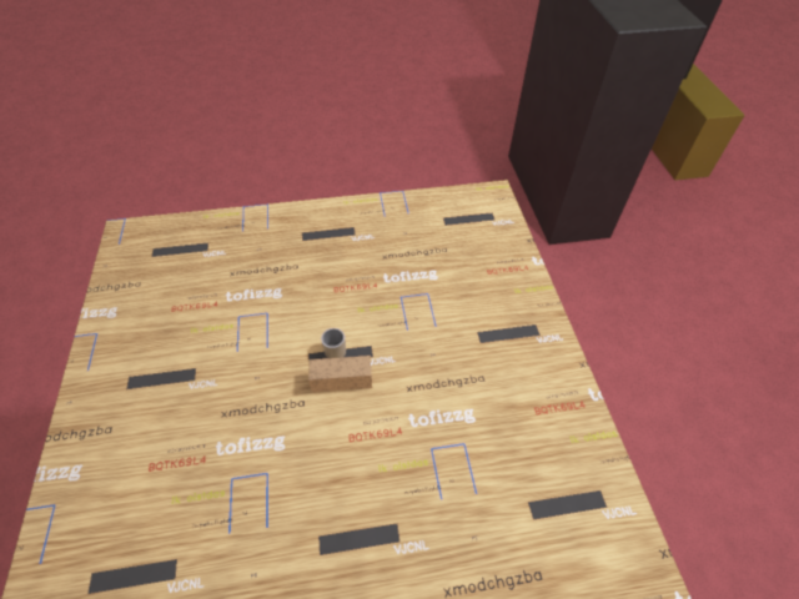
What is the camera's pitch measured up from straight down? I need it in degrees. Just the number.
38
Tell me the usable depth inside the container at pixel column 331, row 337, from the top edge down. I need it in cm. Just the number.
3.2
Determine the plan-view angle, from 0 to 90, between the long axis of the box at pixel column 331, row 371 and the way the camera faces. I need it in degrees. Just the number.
85
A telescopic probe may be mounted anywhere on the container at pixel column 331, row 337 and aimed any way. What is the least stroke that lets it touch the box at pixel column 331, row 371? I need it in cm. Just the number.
1.7
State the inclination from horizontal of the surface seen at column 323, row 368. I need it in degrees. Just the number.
0
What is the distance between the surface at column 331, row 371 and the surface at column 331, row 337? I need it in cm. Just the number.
7.0
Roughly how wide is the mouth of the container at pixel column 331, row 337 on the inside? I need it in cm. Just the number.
2.9
